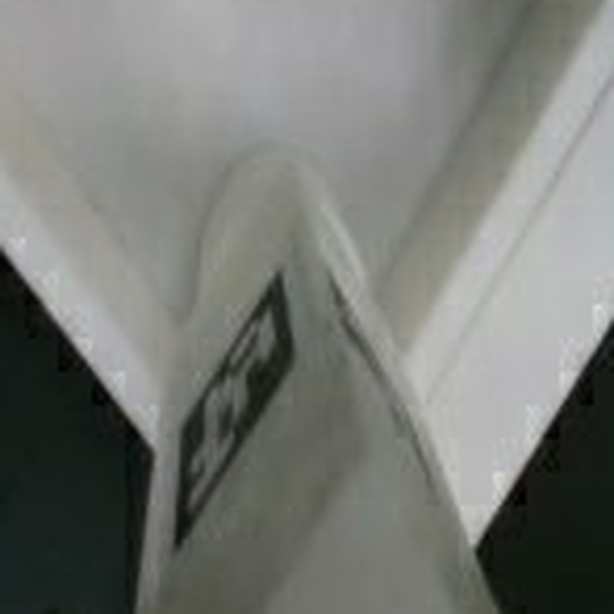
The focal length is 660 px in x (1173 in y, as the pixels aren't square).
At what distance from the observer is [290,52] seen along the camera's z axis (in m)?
0.141

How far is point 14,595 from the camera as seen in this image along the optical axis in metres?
0.156

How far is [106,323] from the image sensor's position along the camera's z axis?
12.0 cm

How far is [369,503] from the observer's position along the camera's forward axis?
0.053 metres

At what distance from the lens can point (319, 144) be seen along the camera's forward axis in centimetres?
14.5

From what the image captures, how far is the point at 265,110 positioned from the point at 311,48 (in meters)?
0.012

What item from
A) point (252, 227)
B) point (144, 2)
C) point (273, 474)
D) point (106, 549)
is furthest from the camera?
point (106, 549)

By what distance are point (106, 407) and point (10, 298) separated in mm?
24

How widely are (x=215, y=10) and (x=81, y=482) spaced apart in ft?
0.225

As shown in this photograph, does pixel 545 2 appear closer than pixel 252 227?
No

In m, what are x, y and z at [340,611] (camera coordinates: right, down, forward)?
(0.003, 0.014, 0.054)

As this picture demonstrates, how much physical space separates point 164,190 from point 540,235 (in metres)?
0.077

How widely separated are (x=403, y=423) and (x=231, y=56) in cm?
8.0

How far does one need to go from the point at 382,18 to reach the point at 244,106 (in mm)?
31

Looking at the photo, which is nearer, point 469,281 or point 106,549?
point 469,281

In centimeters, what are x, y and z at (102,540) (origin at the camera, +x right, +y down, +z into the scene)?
(-4.9, 3.1, 15.6)

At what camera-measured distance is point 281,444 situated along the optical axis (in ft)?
0.217

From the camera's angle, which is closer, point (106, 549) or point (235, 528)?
point (235, 528)

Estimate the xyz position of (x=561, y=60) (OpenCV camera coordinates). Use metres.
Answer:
(0.047, -0.026, 0.124)

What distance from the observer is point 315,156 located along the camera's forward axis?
0.476 feet

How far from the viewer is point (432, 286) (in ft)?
0.423

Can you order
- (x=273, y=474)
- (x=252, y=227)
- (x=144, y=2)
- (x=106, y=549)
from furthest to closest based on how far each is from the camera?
(x=106, y=549), (x=144, y=2), (x=252, y=227), (x=273, y=474)

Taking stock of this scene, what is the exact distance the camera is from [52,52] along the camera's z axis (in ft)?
0.445
